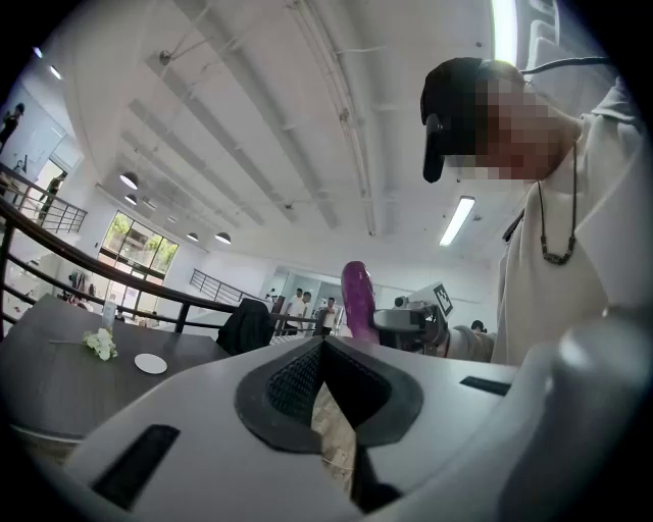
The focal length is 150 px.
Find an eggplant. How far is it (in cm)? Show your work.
Pixel: (358, 297)
Edge pixels: (344, 304), (373, 301)
Apparent size = sqrt((373 - 344)^2 + (304 - 301)^2) = 29 px
True size ≈ 4.3 cm
Distance from the camera = focal length * true size / apparent size = 150 * 4.3 / 29 = 22.2 cm
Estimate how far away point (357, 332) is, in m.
0.21
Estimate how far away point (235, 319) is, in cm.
109.9
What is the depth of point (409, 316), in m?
0.19
